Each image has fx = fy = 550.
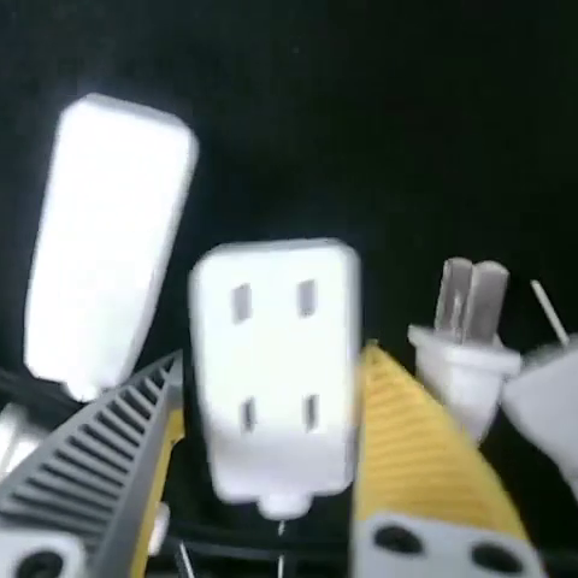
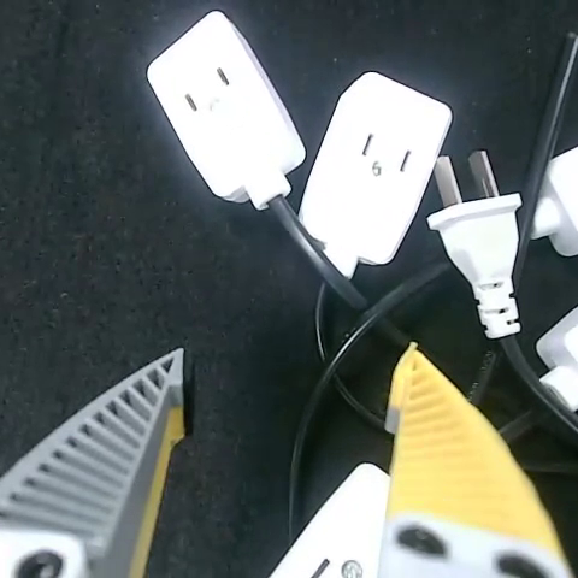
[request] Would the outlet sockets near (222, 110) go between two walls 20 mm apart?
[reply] no
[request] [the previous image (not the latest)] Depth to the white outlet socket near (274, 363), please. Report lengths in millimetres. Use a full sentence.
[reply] The white outlet socket near (274, 363) has a depth from the camera of 102 mm.
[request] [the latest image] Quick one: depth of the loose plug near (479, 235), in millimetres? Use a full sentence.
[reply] The estimated depth of the loose plug near (479, 235) from the camera is 149 mm.
